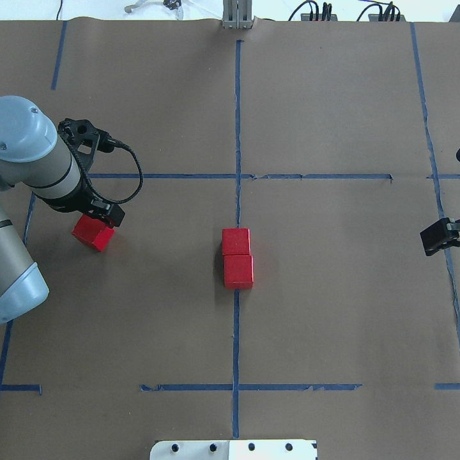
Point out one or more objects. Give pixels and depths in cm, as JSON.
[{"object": "red block", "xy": [235, 240], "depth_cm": 79.4}, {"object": "red block from side", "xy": [238, 269], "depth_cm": 77.9}, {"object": "aluminium frame post", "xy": [237, 14], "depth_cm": 99.2}]
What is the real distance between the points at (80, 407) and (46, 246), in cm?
30.0
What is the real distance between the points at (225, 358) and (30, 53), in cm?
79.1
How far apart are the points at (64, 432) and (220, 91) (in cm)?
71.7
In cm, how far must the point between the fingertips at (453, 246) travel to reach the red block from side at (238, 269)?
34.8
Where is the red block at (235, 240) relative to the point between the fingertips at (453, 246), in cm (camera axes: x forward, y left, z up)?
10.3, 34.0, 0.6
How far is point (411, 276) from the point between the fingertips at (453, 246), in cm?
14.8
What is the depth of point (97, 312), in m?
0.798
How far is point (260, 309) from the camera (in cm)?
80.3
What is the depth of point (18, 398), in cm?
74.4
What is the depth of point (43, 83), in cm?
97.3
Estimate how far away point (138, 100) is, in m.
0.965
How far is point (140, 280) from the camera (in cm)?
82.1
